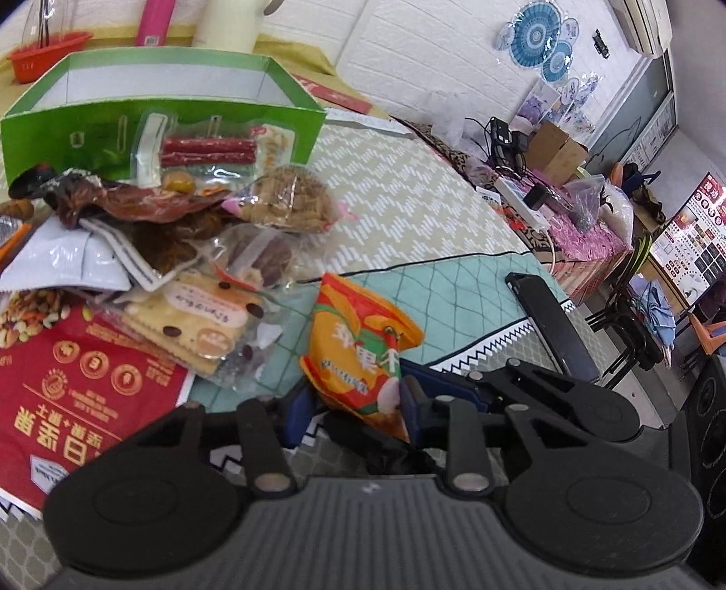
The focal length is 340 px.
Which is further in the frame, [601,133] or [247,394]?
[601,133]

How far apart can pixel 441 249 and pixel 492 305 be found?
7.2cm

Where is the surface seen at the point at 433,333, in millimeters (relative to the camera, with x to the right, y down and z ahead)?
(42, 23, 240)

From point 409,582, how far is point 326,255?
225mm

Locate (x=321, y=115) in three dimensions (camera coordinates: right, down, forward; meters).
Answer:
(-0.044, -0.157, 0.251)

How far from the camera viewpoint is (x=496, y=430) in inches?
3.50

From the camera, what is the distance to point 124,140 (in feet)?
0.57

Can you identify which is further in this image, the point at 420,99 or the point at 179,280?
the point at 420,99

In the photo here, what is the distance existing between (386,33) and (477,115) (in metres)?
0.46

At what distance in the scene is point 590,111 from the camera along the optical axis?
4.632 feet

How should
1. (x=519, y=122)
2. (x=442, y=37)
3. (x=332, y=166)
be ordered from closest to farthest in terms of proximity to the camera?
1. (x=332, y=166)
2. (x=442, y=37)
3. (x=519, y=122)

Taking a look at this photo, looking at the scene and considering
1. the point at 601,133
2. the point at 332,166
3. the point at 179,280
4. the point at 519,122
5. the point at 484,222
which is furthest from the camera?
the point at 601,133

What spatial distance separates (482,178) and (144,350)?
0.84 m

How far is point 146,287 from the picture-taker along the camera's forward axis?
12.5 centimetres

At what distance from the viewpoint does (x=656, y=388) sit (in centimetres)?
151.0

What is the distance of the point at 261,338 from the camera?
0.16 metres

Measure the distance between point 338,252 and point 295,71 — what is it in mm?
583

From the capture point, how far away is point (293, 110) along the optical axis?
23.4 centimetres

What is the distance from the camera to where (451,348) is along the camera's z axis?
0.782ft

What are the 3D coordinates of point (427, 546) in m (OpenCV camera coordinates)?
(0.008, 0.039, 0.043)

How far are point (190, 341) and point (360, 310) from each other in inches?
3.45

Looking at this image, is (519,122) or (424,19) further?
(519,122)

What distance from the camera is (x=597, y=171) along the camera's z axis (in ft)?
6.86
